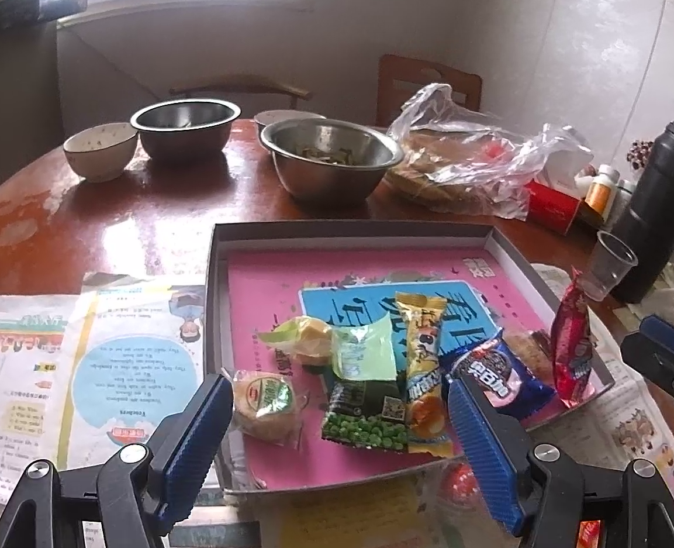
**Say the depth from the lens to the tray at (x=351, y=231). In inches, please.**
13.5

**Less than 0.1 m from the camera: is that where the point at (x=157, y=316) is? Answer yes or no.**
no

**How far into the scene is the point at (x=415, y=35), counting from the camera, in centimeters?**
119.5

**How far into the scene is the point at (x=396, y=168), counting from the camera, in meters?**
0.462

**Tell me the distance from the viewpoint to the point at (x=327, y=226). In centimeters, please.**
33.3

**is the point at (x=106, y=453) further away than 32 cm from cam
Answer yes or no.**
no

